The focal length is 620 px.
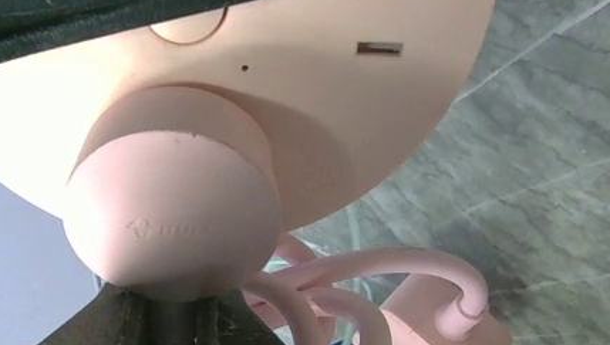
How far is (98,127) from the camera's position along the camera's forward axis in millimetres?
102

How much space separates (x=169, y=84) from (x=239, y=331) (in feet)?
0.143

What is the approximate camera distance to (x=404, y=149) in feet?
0.392

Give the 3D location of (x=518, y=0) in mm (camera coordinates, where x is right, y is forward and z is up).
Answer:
(64, 199, 52)

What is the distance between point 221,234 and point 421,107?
0.043 m

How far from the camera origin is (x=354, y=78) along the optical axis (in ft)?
0.358

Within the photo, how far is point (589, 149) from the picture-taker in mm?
200

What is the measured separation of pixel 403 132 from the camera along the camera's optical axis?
0.117 metres

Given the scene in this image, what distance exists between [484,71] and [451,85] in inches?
4.46

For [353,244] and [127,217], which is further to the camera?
[353,244]

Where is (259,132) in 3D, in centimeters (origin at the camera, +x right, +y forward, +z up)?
(-0.8, 10.9, 0.7)

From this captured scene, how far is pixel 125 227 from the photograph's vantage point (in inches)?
3.86

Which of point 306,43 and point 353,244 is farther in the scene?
point 353,244

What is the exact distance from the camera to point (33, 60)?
0.328 feet

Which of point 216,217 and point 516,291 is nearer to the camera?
point 216,217

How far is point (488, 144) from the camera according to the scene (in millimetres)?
229

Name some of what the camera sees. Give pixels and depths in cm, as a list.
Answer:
- pink plug (175,196): 9.8 cm
